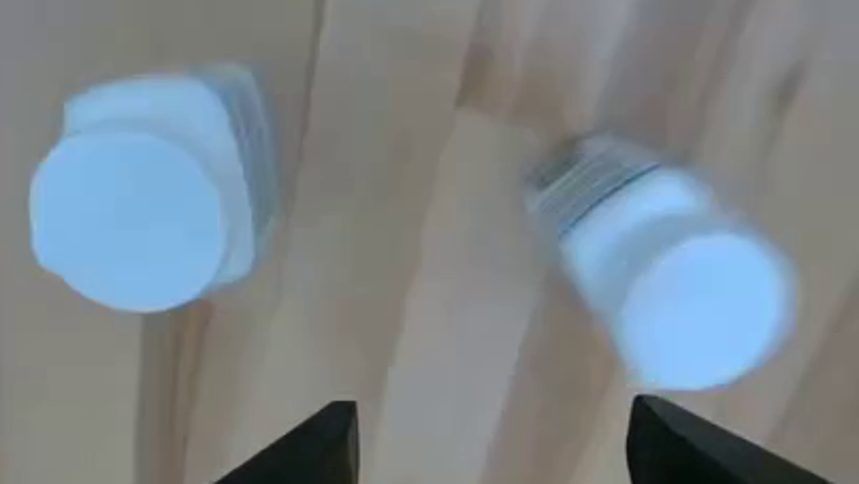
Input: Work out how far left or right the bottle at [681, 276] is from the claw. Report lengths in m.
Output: 0.044 m right
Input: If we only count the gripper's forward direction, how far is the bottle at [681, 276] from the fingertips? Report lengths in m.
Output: ~0.049 m
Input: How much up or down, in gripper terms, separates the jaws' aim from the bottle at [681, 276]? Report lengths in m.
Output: 0.010 m up
